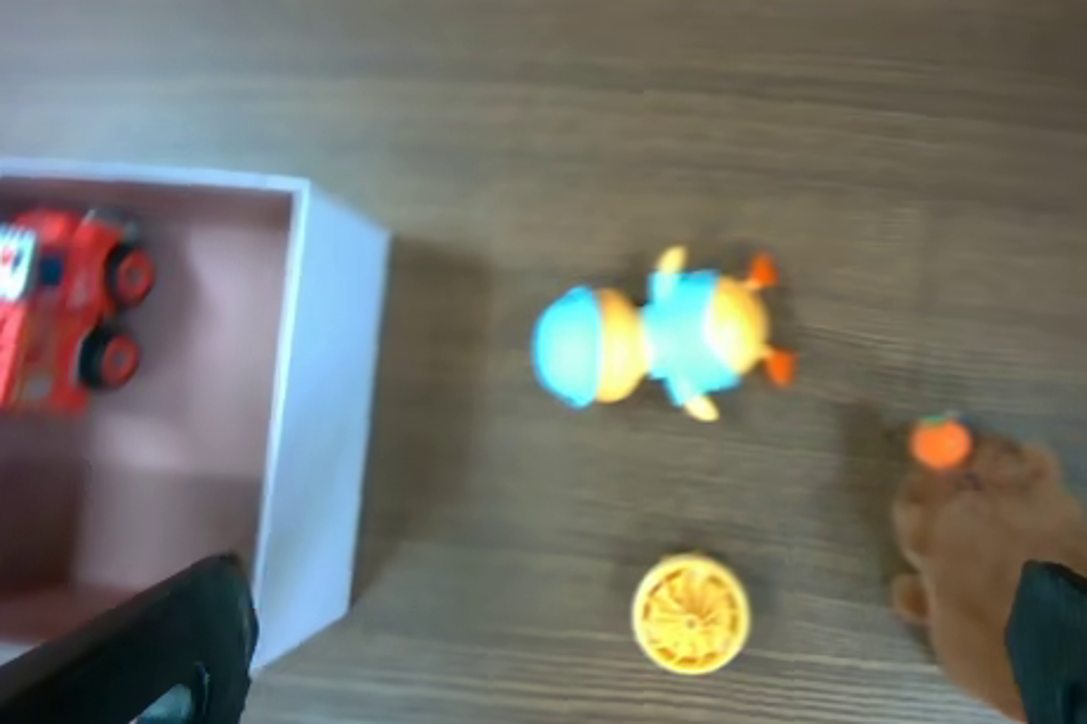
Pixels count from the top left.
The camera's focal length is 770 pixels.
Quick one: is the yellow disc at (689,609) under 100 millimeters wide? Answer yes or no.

Yes

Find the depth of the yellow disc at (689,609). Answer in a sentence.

I'd estimate 341 millimeters.

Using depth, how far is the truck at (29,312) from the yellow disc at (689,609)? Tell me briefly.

About 319 millimeters apart.

